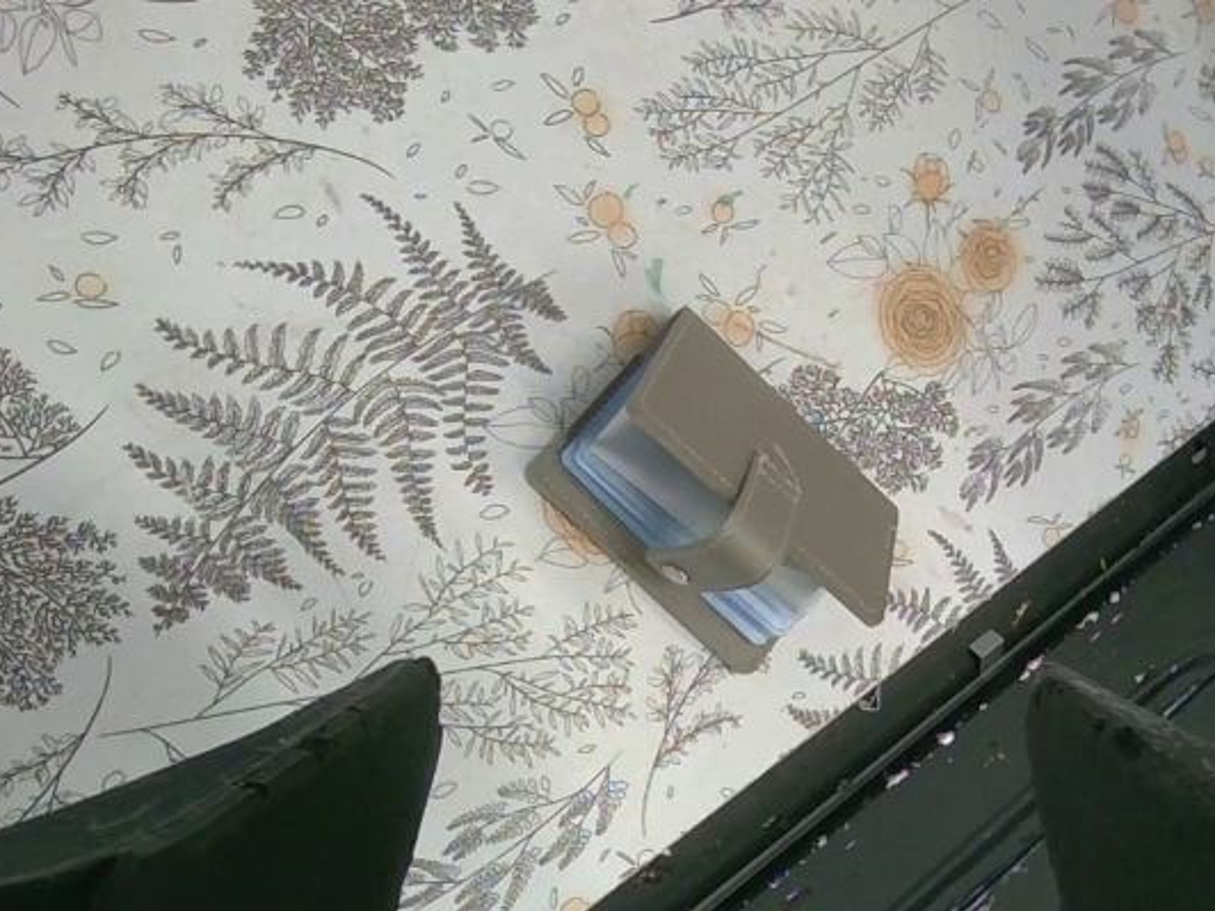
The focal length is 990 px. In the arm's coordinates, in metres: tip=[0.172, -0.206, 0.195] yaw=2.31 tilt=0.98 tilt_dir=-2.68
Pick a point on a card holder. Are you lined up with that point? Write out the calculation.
Card holder: at (715, 492)
Spot straight below the gripper: (514, 643)
Error right in the picture ≈ 0.054 m
Error up in the picture ≈ 0.048 m
Picture right, in the arm's axes = (cos(yaw), sin(yaw)) = (cos(2.31), sin(2.31)) = (-0.674, 0.739)
Picture up, in the arm's axes = (-sin(yaw), cos(yaw)) = (-0.739, -0.674)
Move = error right × picture right + error up × picture up = 0.054 × (-0.674, 0.739) + 0.048 × (-0.739, -0.674) = (-0.072, 0.008) m
Goal = tip + move = (0.172, -0.206) + (-0.072, 0.008) = (0.100, -0.198) m
Distance to move = √((-0.072)² + 0.008²) = 0.072 m
Lined up (within 0.02 m)? 0.072 ≥ 0.02, so no
